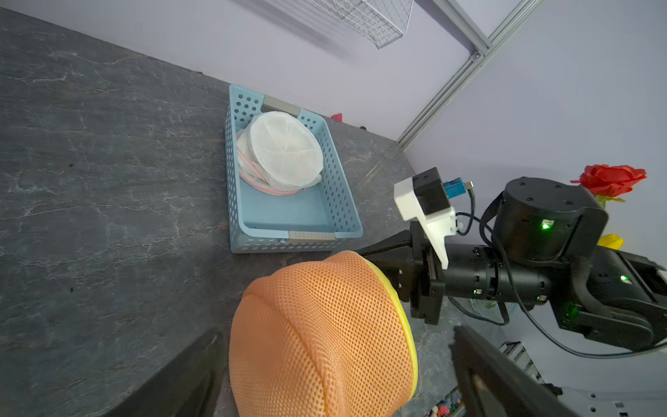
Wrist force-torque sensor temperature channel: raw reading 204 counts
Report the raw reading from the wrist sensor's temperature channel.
The wrist sensor's temperature channel reads 204 counts.

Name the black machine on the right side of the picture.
A robot arm

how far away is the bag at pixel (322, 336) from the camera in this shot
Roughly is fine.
0.17 m

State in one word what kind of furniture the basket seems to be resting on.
Table

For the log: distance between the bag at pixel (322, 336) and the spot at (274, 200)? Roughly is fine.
0.31 m

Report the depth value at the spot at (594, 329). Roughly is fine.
0.20 m

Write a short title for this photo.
Robot arm handling mesh bag

